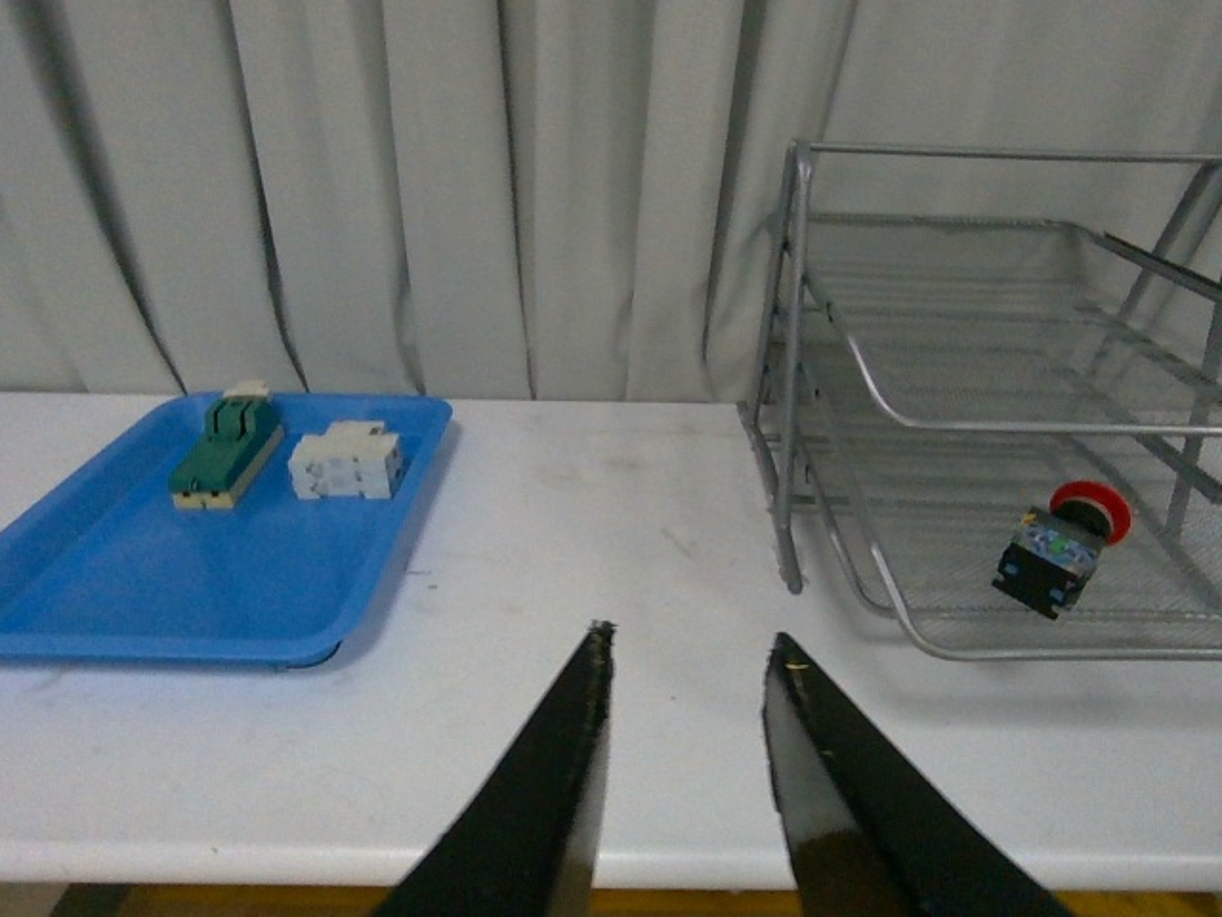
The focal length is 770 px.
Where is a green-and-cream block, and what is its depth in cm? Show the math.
Pixel: (224, 453)
Opposite edges: (201, 435), (256, 476)
Size in pixels = sqrt((256 - 201)^2 + (476 - 435)^2) = 69 px
Real size ≈ 5.6 cm
Distance from the camera = focal length * real size / size in pixels = 770 * 5.6 / 69 = 62.5 cm
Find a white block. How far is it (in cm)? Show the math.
Pixel: (344, 461)
Opposite edges: (289, 460), (401, 460)
Size in pixels = 401 - 289 = 112 px
Real size ≈ 8.3 cm
Distance from the camera = focal length * real size / size in pixels = 770 * 8.3 / 112 = 57.1 cm
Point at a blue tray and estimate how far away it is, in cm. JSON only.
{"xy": [209, 533], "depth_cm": 55.0}
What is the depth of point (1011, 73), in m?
0.588
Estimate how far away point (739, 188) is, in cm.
63.2
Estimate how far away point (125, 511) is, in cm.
57.2
